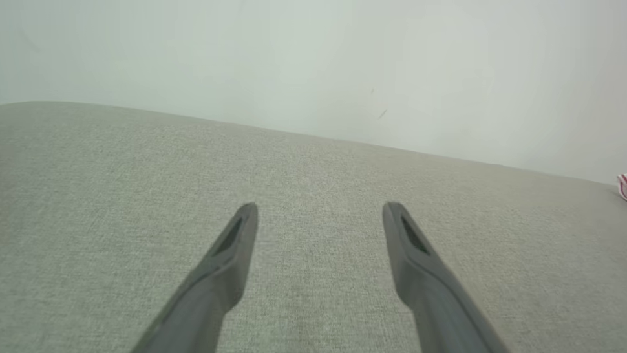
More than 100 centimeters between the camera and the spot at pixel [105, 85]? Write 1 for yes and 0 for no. 0
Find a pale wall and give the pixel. [317, 35]
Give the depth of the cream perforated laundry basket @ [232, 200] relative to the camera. No cream perforated laundry basket in this image
